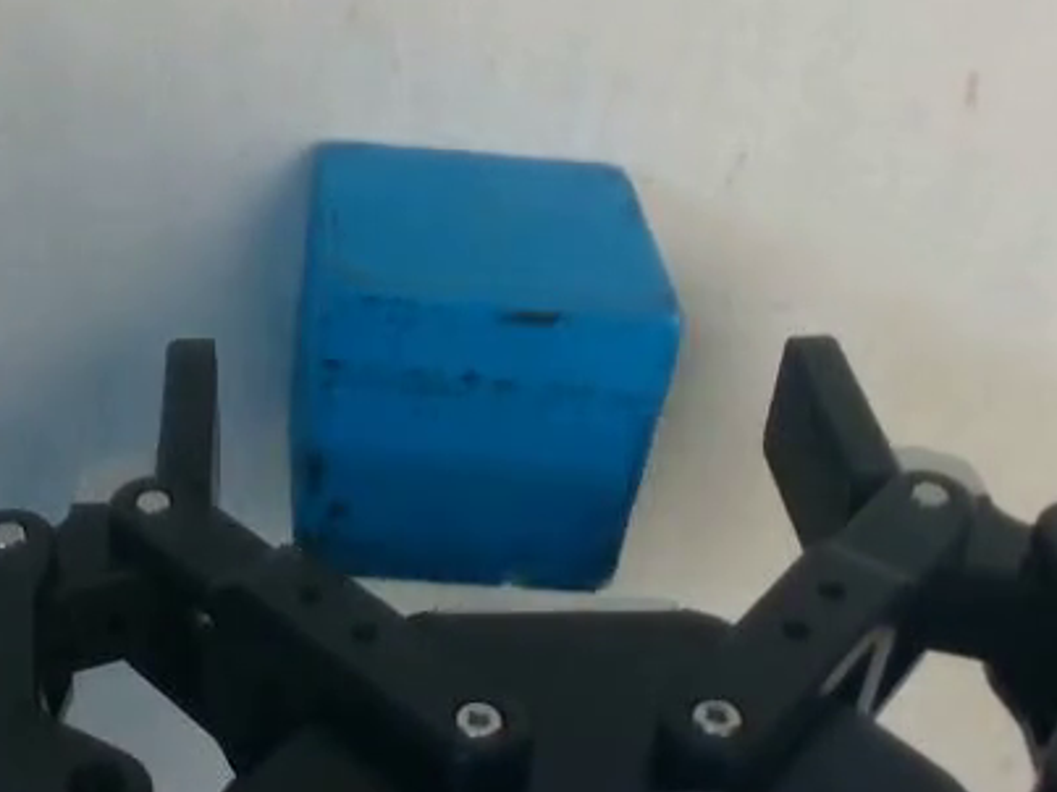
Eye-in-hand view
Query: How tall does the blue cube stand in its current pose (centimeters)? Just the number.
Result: 5.6
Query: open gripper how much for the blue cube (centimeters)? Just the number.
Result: 5.1
